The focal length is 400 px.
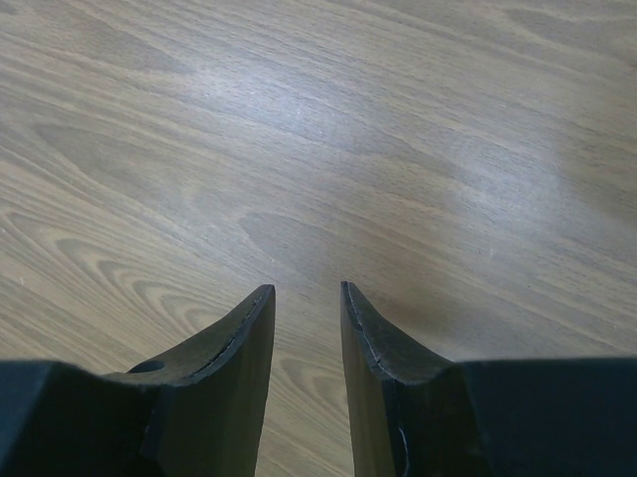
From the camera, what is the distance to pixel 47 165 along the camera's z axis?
25.6cm

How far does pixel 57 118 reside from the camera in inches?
9.80

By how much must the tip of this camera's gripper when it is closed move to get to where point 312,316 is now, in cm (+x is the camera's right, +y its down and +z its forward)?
(0.1, 2.3, 7.1)

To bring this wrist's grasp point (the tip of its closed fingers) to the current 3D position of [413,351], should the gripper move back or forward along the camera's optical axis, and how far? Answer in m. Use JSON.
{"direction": "back", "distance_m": 0.066}

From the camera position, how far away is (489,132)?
18.4 cm

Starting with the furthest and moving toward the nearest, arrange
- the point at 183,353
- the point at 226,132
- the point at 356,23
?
the point at 226,132
the point at 356,23
the point at 183,353

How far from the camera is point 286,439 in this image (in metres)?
0.23

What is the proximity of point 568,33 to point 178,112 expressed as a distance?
7.86 inches

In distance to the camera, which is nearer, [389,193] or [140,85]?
[389,193]

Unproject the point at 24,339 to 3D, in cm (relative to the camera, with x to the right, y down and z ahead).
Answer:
(-21.4, 7.1, 28.1)

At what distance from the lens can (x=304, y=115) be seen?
0.21 meters

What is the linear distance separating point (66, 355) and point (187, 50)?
22.1cm

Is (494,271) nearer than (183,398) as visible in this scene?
No

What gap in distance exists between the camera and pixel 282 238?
21.8cm

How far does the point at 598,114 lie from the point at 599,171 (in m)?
0.03

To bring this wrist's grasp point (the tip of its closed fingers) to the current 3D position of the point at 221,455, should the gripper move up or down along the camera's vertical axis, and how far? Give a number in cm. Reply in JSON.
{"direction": "down", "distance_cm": 2.0}

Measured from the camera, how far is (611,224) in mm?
176

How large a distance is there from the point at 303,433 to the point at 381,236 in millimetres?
127

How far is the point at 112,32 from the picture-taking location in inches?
9.09

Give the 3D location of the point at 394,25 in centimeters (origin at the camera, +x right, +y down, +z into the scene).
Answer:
(3.6, -10.5, 19.0)

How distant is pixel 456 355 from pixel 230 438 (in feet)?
0.50

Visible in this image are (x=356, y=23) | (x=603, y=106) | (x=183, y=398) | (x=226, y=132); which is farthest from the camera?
(x=226, y=132)

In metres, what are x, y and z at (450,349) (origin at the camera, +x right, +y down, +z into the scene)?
(0.067, 0.056, 0.202)

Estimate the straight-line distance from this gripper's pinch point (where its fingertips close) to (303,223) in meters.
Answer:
0.07

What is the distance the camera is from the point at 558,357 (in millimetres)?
189

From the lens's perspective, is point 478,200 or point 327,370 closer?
point 478,200

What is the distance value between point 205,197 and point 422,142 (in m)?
0.12
